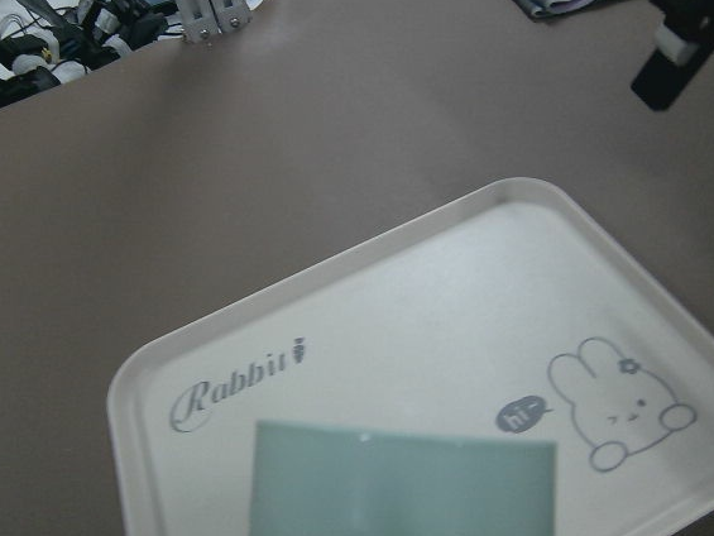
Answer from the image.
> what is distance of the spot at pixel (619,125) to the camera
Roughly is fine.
approximately 0.43 meters
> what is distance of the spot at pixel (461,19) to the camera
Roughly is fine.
approximately 0.55 meters
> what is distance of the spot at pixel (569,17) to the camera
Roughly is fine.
approximately 0.53 meters
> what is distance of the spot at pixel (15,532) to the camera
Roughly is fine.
approximately 0.31 meters
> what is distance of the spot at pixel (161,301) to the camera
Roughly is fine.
approximately 0.40 meters
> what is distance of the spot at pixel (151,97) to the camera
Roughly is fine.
approximately 0.55 meters
